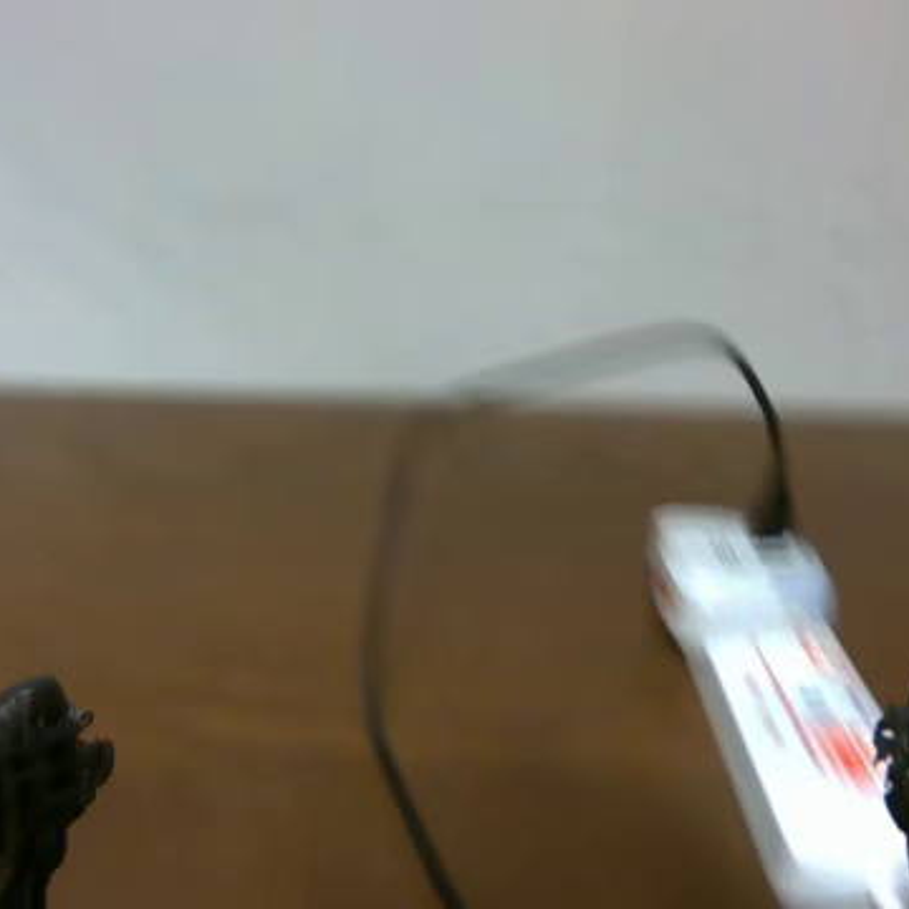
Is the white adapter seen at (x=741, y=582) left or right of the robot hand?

Right.

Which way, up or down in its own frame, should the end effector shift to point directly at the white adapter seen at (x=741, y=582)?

Down.

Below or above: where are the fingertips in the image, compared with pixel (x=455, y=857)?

Above.

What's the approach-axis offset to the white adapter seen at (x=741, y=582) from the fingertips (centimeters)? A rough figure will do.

22 centimetres.

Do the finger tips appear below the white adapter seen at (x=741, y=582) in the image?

Yes.

